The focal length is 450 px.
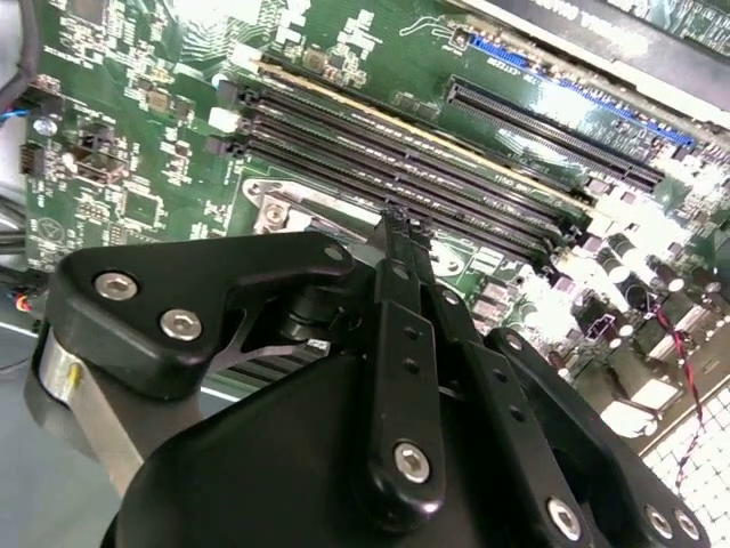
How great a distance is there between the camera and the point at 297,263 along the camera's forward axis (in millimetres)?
102

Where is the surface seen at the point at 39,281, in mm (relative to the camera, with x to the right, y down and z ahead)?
(-157, 5, 216)

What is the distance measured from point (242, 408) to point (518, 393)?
5.3 cm

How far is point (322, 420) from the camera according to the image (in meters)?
0.07

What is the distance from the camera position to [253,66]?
14.9cm

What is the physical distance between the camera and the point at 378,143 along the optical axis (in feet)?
0.57

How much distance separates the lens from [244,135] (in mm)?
168

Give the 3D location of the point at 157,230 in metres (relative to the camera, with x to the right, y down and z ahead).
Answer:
(-0.094, -0.019, 0.206)

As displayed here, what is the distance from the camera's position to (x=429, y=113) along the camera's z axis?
172mm

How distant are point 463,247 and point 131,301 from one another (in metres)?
0.15

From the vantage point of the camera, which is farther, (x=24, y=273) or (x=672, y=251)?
(x=24, y=273)

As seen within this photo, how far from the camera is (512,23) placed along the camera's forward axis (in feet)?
0.31

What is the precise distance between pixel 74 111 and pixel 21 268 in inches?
4.39

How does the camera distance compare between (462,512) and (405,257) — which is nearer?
(462,512)

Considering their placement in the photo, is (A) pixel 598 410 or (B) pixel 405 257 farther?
(A) pixel 598 410

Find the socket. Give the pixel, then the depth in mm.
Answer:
(275,210), 189 mm

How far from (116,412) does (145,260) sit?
0.03 metres

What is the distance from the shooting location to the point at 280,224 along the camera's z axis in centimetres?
19.4
